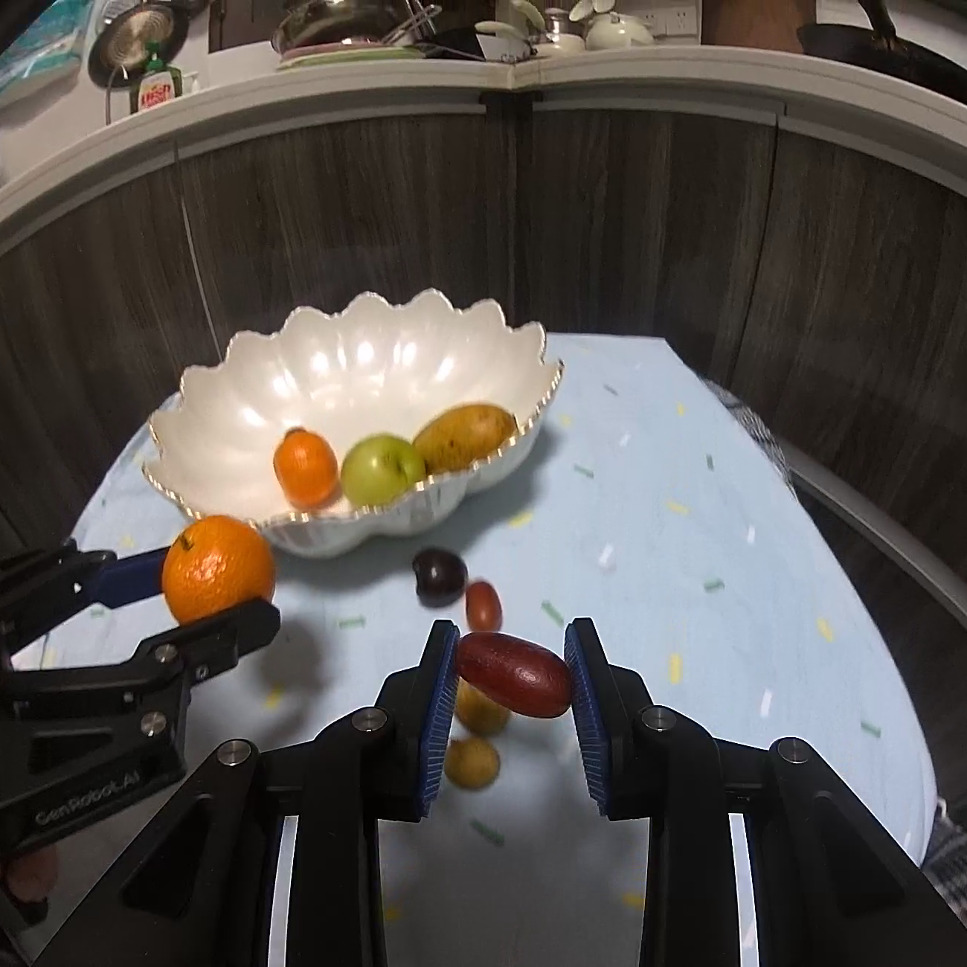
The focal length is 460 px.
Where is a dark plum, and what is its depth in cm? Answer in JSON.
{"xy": [439, 575], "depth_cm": 21.7}
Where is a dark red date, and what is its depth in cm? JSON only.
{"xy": [514, 674], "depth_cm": 10.3}
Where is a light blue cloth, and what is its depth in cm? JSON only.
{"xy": [691, 559], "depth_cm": 24.2}
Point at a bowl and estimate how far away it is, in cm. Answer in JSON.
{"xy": [356, 373], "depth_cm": 36.5}
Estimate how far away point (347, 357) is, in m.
0.365
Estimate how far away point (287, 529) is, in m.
0.182
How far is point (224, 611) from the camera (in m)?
0.121
